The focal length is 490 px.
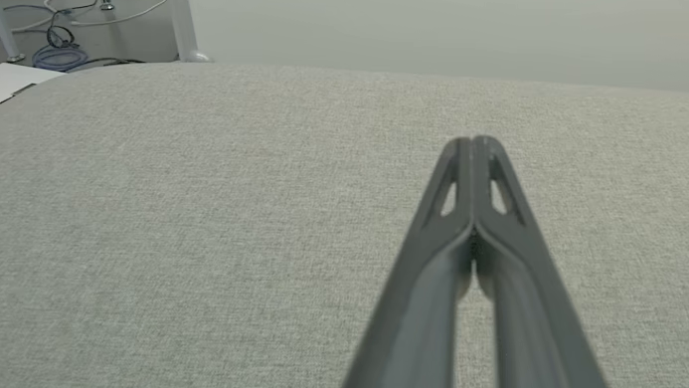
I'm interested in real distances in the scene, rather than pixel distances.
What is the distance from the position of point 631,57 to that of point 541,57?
0.134m

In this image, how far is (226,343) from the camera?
0.248 m

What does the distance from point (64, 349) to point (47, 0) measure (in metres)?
1.740

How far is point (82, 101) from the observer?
1.429 ft

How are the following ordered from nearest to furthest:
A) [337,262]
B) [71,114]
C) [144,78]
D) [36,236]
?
[337,262] < [36,236] < [71,114] < [144,78]

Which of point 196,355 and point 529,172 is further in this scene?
point 529,172

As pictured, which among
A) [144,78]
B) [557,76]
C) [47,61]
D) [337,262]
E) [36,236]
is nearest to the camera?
[337,262]

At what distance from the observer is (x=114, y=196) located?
330 millimetres

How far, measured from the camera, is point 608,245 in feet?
0.868

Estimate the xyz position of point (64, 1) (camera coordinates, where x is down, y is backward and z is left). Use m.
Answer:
(-0.614, -1.655, 0.878)

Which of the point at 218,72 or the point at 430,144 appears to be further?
the point at 218,72

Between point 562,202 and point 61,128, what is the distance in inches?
14.29

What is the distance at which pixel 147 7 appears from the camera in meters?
1.602

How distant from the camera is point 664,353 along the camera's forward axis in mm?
217

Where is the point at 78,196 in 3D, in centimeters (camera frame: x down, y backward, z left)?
(-0.1, -33.4, 15.8)

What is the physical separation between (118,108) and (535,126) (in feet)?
1.076

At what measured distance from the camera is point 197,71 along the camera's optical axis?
47.6cm

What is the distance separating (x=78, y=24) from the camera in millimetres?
1505

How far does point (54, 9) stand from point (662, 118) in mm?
1753

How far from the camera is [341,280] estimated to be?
0.266 m

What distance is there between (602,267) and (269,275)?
179 millimetres

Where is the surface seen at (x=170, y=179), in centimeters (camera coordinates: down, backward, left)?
(-1.1, -33.8, 10.7)

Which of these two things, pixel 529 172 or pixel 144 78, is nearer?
pixel 529 172
